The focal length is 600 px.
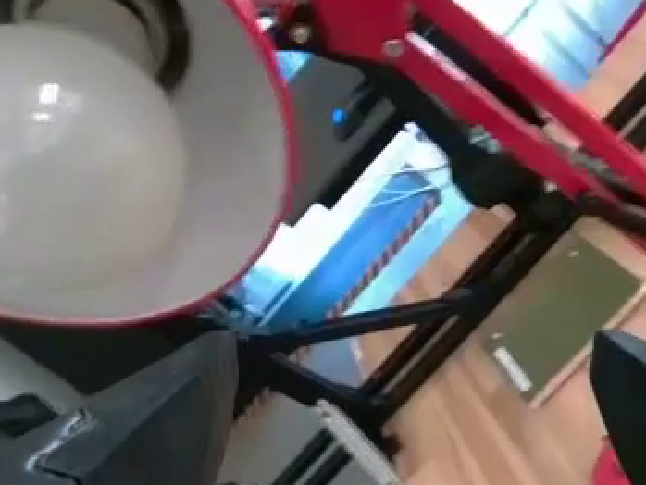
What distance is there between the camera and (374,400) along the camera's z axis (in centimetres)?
82.0

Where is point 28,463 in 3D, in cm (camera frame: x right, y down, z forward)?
(-3.0, 2.3, 6.2)

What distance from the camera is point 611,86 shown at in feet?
2.633

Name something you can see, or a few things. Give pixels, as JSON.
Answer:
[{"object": "red lamp shade", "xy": [258, 137]}, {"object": "small white rounded lightbulb", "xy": [17, 150]}]

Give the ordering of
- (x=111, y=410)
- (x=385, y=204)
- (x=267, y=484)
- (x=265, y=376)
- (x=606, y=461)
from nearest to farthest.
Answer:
(x=111, y=410), (x=606, y=461), (x=265, y=376), (x=267, y=484), (x=385, y=204)

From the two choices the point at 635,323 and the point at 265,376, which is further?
the point at 265,376

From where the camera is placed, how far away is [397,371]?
2.749 ft

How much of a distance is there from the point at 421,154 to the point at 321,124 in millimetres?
1749

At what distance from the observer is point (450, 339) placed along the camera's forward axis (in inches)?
30.81

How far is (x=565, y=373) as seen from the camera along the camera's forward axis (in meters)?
0.618

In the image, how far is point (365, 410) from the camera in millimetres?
808

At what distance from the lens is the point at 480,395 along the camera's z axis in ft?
2.326

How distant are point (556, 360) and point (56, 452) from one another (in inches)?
25.53

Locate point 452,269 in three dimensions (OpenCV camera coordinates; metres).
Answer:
(0.194, 0.040, 0.879)

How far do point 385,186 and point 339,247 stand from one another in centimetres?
37.8

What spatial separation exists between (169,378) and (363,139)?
3.076 ft

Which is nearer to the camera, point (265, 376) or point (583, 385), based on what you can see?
point (583, 385)

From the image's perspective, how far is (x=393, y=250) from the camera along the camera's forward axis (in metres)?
2.532
